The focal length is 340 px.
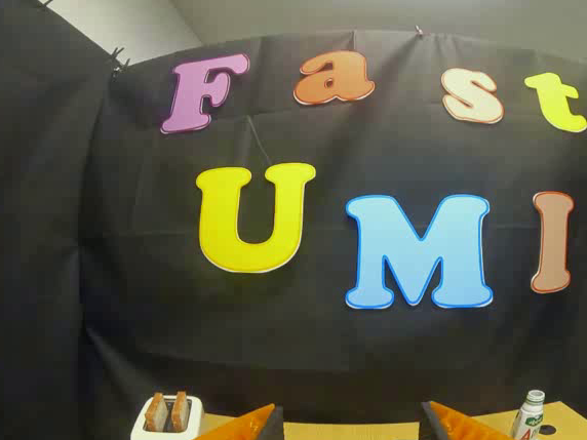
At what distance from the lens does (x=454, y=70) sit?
87.6cm

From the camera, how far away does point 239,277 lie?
823 mm

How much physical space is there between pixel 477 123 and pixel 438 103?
0.13 metres

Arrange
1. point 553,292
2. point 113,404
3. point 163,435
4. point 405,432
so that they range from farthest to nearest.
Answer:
point 113,404, point 553,292, point 405,432, point 163,435

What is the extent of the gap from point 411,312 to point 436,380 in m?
0.23

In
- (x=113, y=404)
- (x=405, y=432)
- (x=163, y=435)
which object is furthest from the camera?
(x=113, y=404)

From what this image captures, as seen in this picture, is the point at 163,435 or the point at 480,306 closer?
the point at 163,435

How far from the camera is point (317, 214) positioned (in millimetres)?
830

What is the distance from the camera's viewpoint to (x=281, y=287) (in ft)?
2.64

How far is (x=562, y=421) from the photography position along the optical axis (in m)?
0.53

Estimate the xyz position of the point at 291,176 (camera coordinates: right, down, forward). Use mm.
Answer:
(-7, -126, 854)

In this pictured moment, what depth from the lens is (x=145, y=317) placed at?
0.84 meters

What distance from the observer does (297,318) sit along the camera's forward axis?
0.79 m

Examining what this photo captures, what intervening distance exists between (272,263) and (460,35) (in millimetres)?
1074

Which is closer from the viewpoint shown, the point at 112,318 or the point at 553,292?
the point at 553,292

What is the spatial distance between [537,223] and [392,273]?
1.477 ft

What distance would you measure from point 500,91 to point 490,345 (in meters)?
0.88

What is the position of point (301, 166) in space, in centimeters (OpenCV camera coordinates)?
(1.6, -15.7, 85.7)

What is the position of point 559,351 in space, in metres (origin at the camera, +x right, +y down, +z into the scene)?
(0.754, 0.406, 0.666)

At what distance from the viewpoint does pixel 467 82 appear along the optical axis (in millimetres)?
861

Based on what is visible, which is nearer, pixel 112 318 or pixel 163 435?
pixel 163 435

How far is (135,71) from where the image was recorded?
3.349 feet

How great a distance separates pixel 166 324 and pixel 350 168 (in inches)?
26.52
